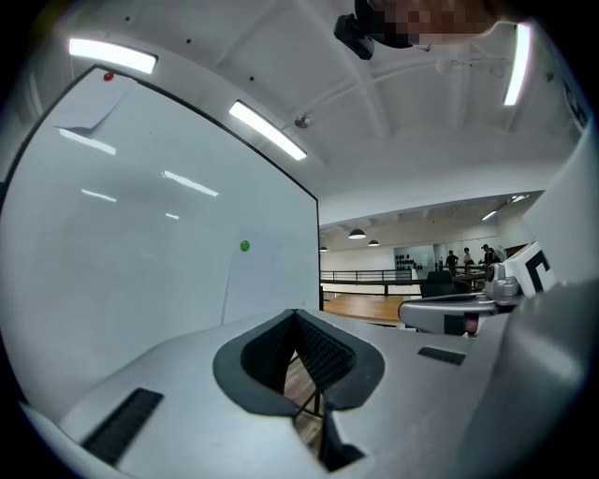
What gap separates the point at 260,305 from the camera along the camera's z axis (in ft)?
1.38

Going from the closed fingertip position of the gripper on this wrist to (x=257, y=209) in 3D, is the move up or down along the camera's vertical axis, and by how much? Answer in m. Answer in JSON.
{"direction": "up", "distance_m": 0.160}

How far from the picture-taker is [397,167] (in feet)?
7.58

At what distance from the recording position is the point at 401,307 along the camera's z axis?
142 mm

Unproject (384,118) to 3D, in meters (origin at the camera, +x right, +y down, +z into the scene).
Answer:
(1.356, -1.943, 1.631)

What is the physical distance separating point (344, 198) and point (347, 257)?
2.29 meters

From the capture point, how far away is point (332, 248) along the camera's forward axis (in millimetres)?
4774

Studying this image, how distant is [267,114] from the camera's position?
1.58 metres

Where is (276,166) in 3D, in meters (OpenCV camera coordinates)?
(-0.103, -0.335, 0.594)

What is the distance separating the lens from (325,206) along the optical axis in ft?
10.71

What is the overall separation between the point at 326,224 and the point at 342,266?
2.05 metres

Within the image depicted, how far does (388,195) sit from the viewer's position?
2.46 metres

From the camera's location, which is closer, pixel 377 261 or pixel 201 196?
pixel 201 196

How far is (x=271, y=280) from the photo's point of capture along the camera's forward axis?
0.48 metres

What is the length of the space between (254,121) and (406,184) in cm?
279.5

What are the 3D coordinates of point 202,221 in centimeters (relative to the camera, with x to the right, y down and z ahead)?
(-23.9, -4.5, 30.8)

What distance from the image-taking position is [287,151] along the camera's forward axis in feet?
6.09

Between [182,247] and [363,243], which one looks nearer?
[182,247]

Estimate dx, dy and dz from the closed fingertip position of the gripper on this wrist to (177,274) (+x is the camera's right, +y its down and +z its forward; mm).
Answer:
(-269, 22, 132)

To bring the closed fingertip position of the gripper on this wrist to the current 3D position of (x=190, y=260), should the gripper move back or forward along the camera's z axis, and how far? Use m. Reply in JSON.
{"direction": "forward", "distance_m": 0.162}

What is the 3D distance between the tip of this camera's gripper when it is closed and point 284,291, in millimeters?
448

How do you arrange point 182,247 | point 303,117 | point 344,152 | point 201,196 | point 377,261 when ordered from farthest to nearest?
point 377,261 > point 344,152 > point 303,117 > point 201,196 > point 182,247

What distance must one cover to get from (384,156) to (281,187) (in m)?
2.95

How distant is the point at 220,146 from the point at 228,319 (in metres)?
0.51

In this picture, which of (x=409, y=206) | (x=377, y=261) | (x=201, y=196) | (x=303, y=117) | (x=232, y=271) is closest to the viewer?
(x=201, y=196)

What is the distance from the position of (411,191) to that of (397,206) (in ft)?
1.35

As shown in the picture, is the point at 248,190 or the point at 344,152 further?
the point at 344,152
